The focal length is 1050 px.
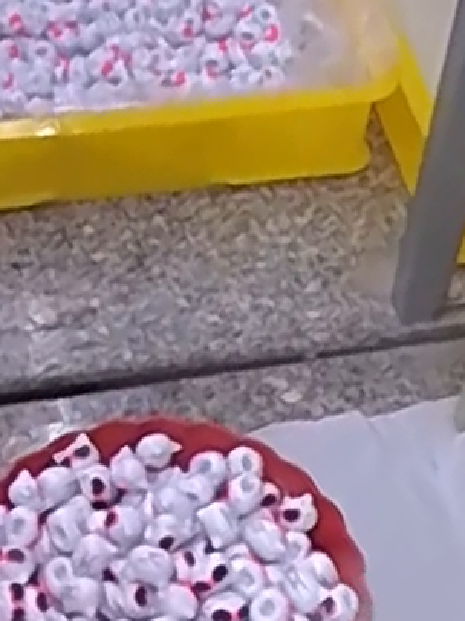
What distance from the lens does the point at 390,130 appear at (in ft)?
2.966

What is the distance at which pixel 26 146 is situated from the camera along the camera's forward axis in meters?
0.790

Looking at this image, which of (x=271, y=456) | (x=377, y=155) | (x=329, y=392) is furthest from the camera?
(x=377, y=155)

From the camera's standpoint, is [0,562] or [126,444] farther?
[126,444]

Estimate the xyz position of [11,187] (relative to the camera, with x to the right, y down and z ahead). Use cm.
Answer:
(-17.7, -9.8, 83.9)

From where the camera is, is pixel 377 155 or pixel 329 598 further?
pixel 377 155

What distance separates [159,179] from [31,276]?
0.438ft

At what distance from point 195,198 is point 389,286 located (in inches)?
6.89

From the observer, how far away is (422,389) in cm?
75.6

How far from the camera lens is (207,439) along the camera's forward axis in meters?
0.679

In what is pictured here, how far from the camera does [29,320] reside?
2.567ft

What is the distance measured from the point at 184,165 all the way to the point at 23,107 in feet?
0.440

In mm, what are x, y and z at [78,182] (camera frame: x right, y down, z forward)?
(-124, -102, 845)

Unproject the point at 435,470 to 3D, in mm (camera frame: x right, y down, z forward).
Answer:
(134, 107, 705)

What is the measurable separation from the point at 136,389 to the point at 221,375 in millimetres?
62

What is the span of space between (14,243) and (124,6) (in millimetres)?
247

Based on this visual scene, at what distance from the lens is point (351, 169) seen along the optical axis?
0.901m

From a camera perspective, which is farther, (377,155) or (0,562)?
(377,155)

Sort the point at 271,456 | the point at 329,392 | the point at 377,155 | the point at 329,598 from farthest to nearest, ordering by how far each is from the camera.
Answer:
the point at 377,155
the point at 329,392
the point at 271,456
the point at 329,598

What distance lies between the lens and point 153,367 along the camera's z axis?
2.506ft

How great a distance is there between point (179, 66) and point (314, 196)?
15.2cm

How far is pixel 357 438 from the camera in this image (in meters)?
0.722

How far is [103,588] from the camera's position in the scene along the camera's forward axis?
60.0 cm
